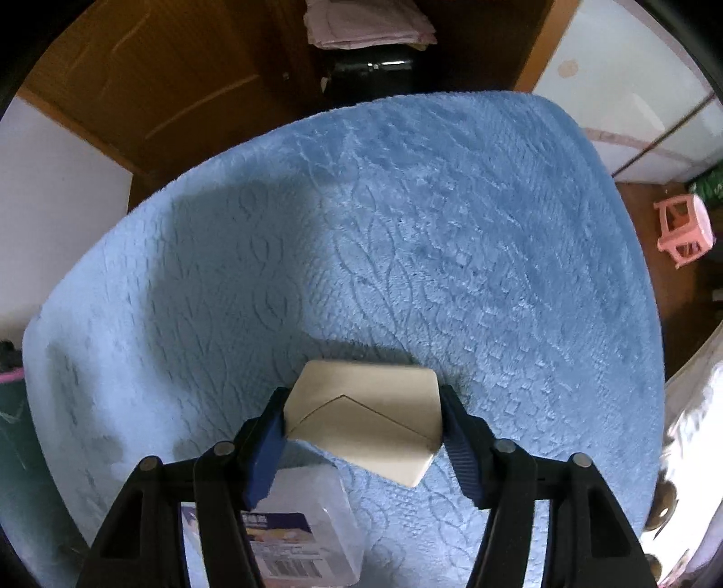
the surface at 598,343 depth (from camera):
11.0 cm.
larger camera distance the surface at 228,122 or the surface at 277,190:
The surface at 228,122.
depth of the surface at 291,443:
11.8 cm.
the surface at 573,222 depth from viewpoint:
11.3 cm.
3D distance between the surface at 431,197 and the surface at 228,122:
111.5 cm.
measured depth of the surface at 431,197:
11.8 cm.
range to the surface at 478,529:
11.0 cm.
